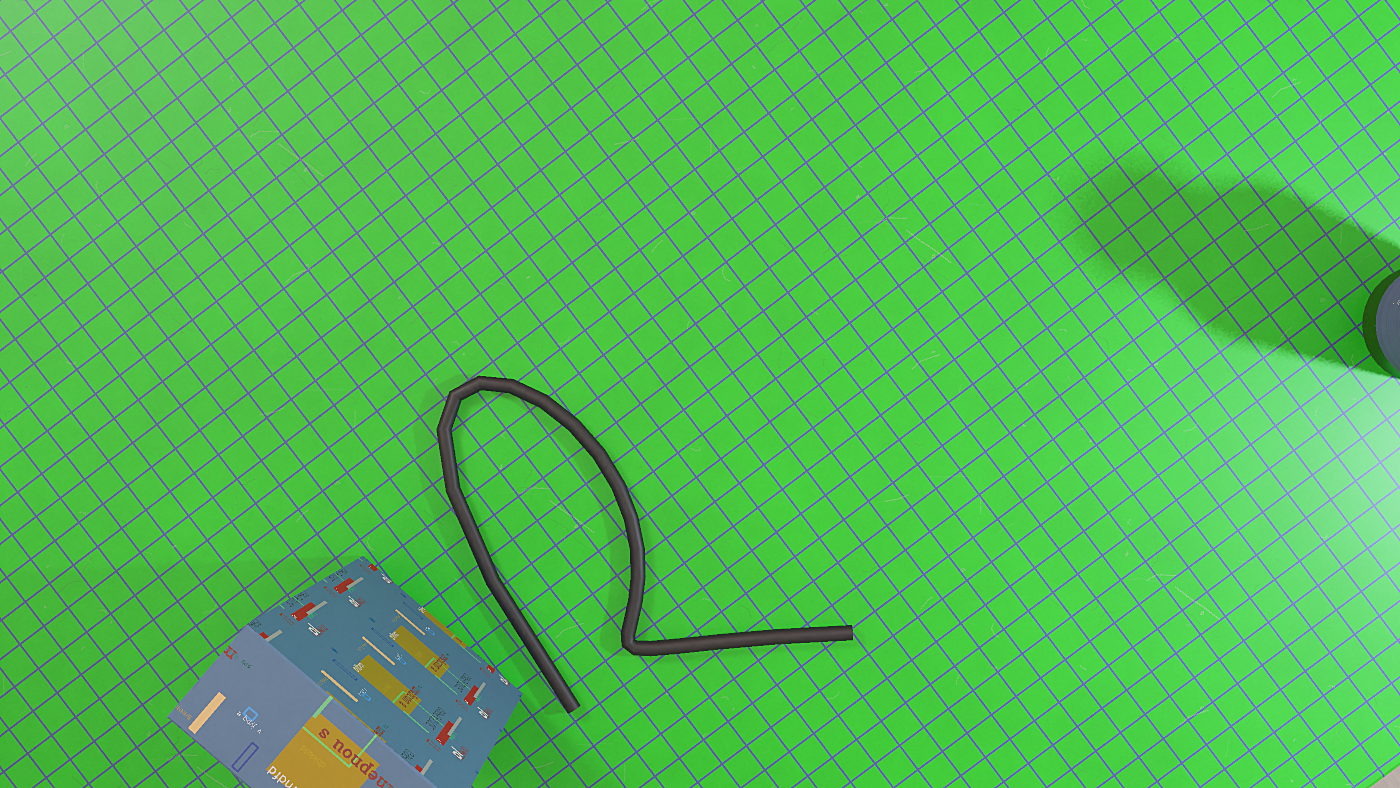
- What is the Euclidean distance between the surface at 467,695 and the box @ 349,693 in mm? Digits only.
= 104
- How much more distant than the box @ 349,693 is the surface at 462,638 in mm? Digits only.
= 165
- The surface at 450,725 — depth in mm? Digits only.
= 612
